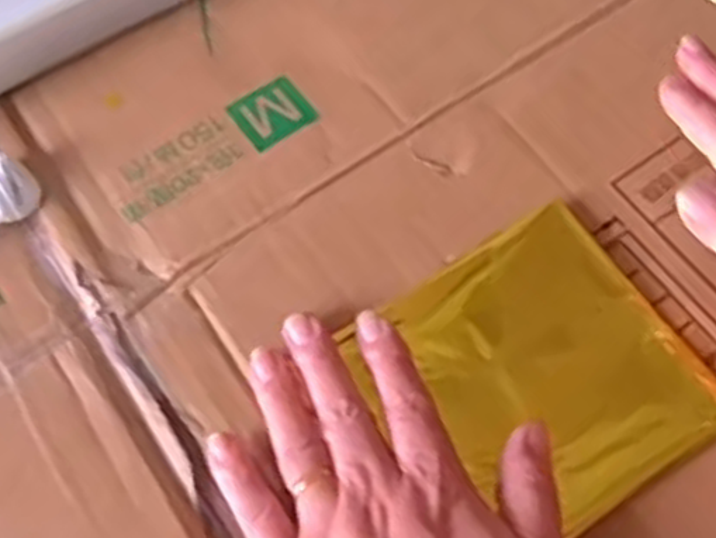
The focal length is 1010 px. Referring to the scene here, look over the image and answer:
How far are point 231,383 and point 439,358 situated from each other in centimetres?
8.4

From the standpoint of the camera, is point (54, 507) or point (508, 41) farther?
point (508, 41)

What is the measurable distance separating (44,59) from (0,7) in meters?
0.032

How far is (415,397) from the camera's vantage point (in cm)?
38.2

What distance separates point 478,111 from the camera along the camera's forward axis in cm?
45.7

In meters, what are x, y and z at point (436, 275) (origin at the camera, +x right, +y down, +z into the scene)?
(0.033, 0.002, 0.421)

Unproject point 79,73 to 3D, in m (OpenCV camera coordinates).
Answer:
(-0.136, -0.096, 0.500)

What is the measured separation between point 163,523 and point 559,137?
0.230 metres

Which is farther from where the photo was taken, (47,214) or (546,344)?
(47,214)

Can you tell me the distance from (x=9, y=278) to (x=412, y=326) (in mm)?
176

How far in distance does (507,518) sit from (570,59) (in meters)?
0.220

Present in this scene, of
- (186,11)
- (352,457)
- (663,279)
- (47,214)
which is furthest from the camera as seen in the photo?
(186,11)

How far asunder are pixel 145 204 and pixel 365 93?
11.2 centimetres

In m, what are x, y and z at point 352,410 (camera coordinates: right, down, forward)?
(-0.001, 0.052, 0.380)

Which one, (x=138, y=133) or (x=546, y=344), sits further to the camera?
(x=138, y=133)

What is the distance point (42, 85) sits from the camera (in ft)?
1.639

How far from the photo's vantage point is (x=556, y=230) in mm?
413

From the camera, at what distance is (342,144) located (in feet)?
1.503

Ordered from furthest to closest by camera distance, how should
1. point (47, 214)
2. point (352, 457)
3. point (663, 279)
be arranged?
point (47, 214) > point (663, 279) > point (352, 457)

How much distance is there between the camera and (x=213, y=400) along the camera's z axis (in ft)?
1.343

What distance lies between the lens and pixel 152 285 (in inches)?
17.17

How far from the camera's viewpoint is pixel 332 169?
1.485 feet

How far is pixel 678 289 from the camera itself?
0.409m
